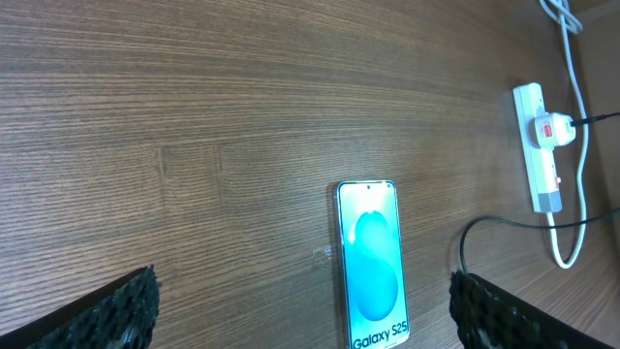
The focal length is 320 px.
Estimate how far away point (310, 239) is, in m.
0.25
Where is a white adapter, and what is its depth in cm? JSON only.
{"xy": [547, 131], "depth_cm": 45.1}
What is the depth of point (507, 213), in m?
0.43
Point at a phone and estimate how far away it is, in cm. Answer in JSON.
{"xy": [375, 316], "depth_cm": 26.4}
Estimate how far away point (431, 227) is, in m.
0.34
